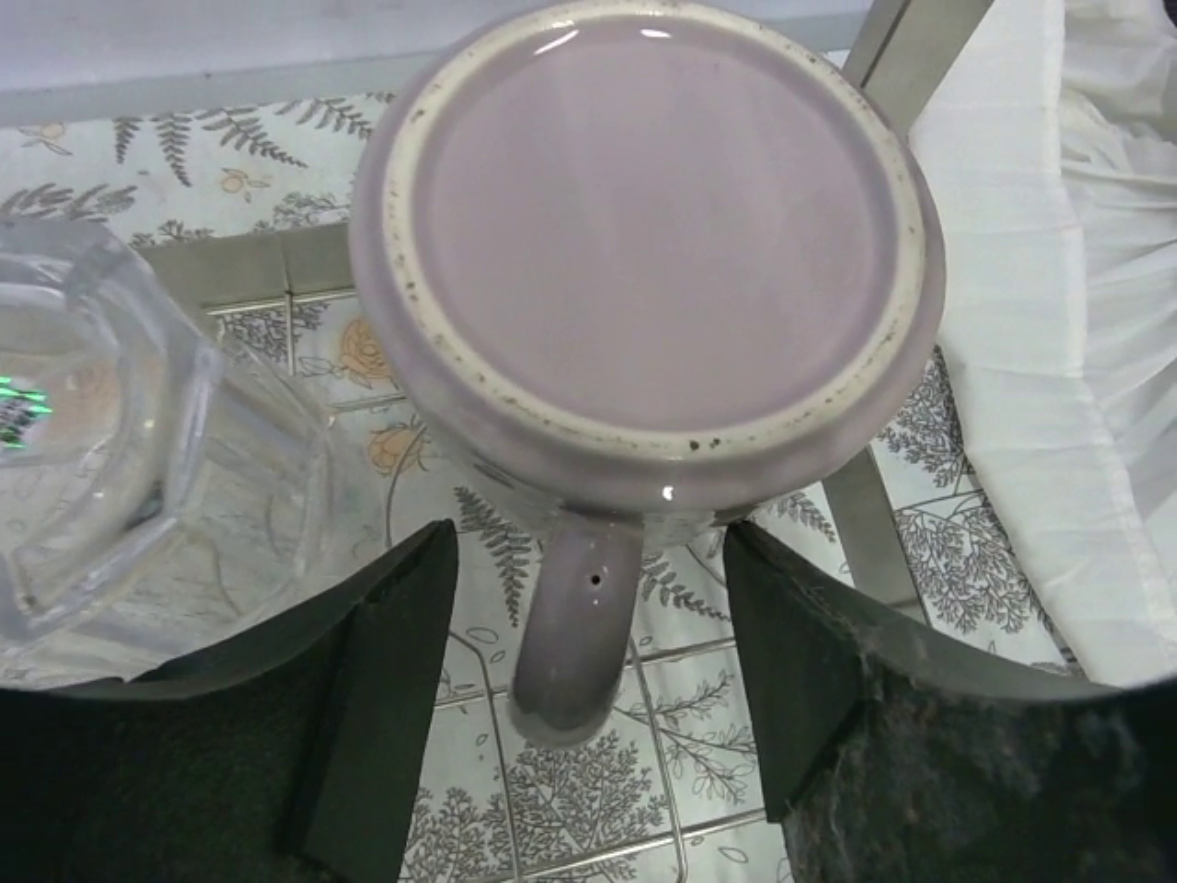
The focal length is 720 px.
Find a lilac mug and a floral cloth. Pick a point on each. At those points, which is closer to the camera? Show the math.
Lilac mug: at (648, 249), depth ≈ 12.1 cm
Floral cloth: at (227, 170), depth ≈ 27.2 cm
Depths: 12.1 < 27.2
Closer to the camera: lilac mug
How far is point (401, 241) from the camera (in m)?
0.11
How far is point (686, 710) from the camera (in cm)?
22.3
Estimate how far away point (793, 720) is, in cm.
9.8
